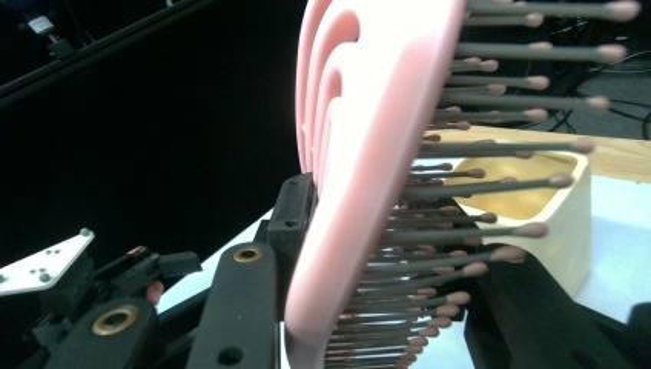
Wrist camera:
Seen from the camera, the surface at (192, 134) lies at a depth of 1046 mm.
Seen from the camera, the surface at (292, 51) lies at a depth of 1127 mm.
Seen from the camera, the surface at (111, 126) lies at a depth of 929 mm.
